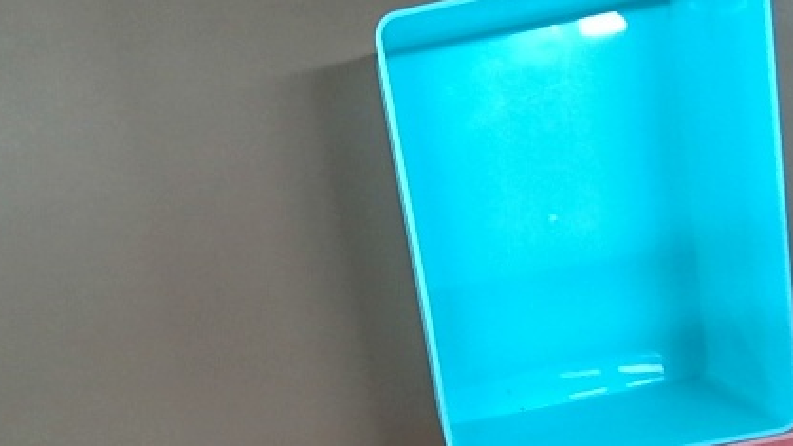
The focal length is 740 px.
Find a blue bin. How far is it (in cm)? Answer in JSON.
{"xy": [585, 116], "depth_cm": 55.3}
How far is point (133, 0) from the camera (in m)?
0.537
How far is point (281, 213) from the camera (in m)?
0.567
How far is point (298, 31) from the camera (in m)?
0.542
